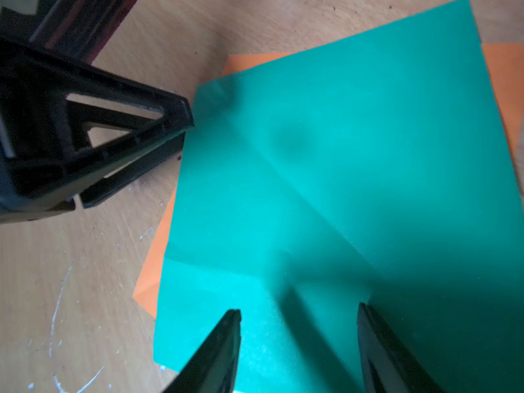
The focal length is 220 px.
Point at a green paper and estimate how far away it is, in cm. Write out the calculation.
Location: (347, 191)
Endpoints: (162, 268), (518, 193)
Size in pixels = sqrt((518 - 162)^2 + (268 - 193)^2) = 364 px
Actual size ≈ 19.2 cm
Depth = focal length * actual size / size in pixels = 220 * 19.2 / 364 = 11.6 cm
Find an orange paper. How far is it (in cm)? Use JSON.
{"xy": [511, 59], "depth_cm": 10.0}
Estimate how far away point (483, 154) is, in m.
0.095
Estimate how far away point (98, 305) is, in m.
0.166
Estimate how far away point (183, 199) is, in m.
0.156
